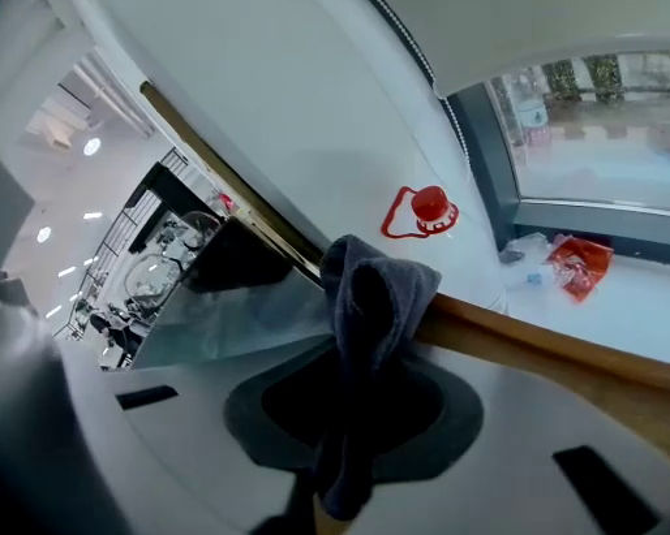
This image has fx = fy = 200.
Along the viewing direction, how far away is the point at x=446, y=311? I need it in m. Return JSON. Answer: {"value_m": 0.118}
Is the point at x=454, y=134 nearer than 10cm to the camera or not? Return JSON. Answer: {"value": false}
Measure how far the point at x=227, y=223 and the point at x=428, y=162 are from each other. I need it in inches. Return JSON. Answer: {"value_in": 8.7}
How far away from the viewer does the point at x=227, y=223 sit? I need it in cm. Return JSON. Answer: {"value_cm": 13.0}
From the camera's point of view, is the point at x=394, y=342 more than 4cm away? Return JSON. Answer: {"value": true}
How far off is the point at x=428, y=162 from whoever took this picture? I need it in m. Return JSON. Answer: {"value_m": 0.197}
